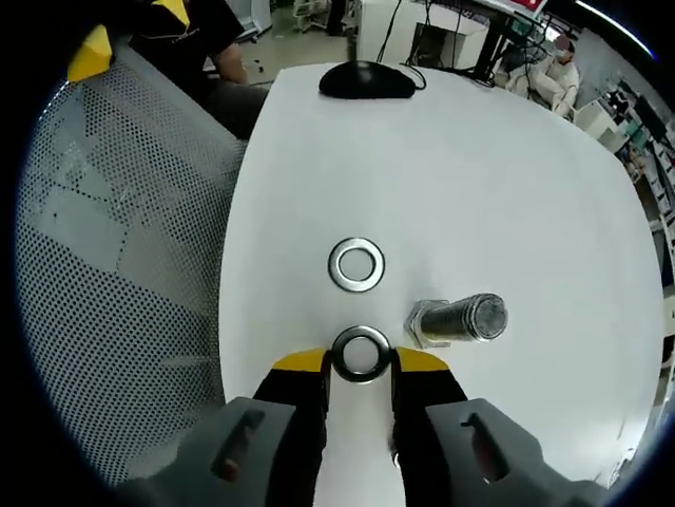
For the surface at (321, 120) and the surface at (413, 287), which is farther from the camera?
surface at (321, 120)
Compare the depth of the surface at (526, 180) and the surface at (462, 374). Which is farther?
surface at (526, 180)
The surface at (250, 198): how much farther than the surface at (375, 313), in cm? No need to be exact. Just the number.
3
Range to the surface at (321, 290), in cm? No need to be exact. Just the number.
14
